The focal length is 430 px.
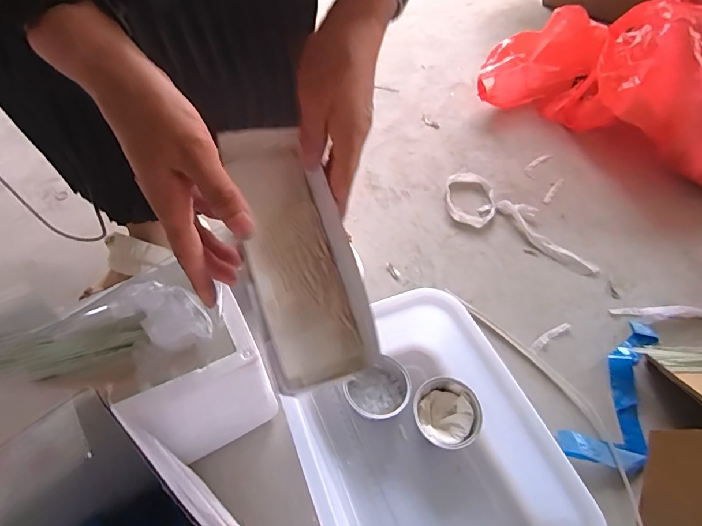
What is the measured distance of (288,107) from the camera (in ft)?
1.86

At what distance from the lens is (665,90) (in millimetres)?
798

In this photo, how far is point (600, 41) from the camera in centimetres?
99.3

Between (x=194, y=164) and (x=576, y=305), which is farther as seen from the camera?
(x=576, y=305)

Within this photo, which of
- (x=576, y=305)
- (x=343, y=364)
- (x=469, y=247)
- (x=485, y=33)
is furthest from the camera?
(x=485, y=33)

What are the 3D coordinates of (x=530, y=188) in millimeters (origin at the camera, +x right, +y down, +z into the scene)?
(353, -147, 849)

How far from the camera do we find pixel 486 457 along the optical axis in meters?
0.52

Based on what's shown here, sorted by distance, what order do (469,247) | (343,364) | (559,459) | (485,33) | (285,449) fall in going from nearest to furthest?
1. (343,364)
2. (559,459)
3. (285,449)
4. (469,247)
5. (485,33)

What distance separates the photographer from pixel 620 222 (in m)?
0.81

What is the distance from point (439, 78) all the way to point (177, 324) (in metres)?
0.97

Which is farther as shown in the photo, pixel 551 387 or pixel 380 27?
pixel 551 387

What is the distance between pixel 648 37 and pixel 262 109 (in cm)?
81.2

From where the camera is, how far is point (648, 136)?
2.885 feet

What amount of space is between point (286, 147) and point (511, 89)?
0.85 meters

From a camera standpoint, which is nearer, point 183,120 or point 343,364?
point 183,120

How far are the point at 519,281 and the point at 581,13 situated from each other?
739mm

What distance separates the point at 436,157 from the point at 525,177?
0.603 feet

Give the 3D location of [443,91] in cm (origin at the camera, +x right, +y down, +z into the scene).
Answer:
(22.8, -42.5, 107.0)

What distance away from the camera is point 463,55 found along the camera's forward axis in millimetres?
1238

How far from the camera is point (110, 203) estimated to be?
1.781ft

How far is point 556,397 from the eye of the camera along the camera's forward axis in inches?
22.90

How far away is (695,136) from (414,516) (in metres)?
0.85

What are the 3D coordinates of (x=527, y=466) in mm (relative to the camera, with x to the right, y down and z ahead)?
(196, 227, 481)
